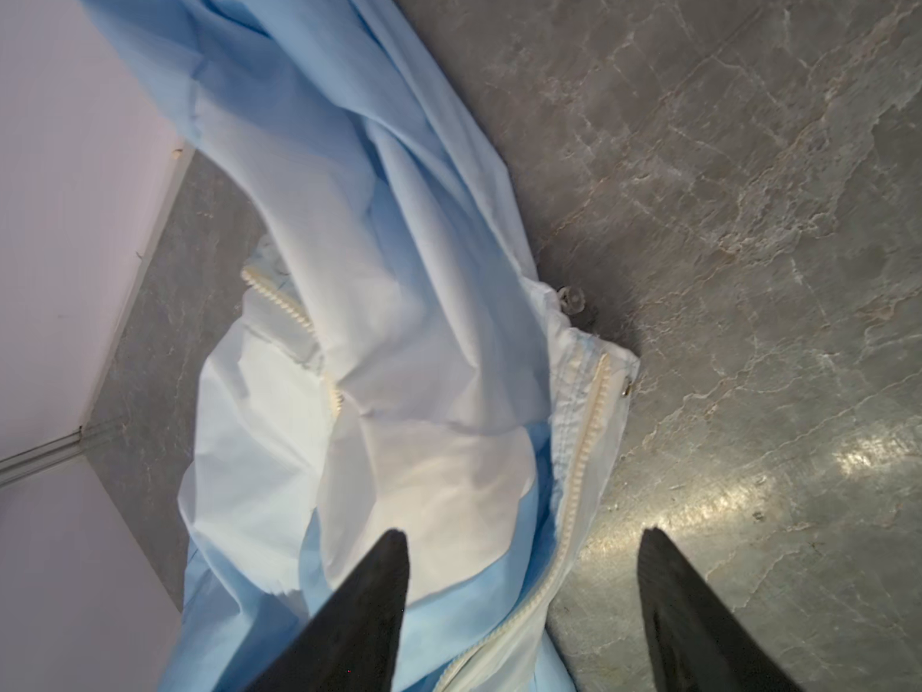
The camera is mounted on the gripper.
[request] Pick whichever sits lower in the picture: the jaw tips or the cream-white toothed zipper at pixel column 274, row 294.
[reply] The jaw tips are lower in the picture.
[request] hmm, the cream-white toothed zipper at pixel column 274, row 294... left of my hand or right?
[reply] Left, judging by the image.
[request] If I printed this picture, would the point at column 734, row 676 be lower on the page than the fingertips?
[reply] Yes.
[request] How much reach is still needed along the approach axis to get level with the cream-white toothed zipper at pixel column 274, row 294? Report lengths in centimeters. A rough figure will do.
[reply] 14 cm ahead.
